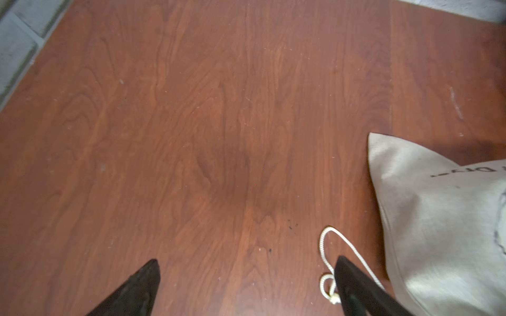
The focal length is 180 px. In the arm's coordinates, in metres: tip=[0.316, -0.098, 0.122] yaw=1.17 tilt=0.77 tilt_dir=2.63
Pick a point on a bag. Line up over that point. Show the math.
Bag: pixel (443, 233)
Where the gripper would land: (239, 239)
Gap right in the image ≈ 0.186 m
Gap up in the image ≈ 0.008 m
Image right, in the arm's axes = (cos(yaw), sin(yaw)) = (cos(1.17), sin(1.17)) = (0.390, 0.921)
Image up, in the arm's axes = (-sin(yaw), cos(yaw)) = (-0.921, 0.390)
Move = gap right · image right + gap up · image up = 0.186 · (0.390, 0.921) + 0.008 · (-0.921, 0.390) = (0.065, 0.174) m
Goal = tip + move = (0.316, -0.098) + (0.065, 0.174) = (0.381, 0.076) m
Distance to move = √(0.065² + 0.174²) = 0.186 m
Lined up before moving (within 0.02 m)? 0.186 ≥ 0.02, so no
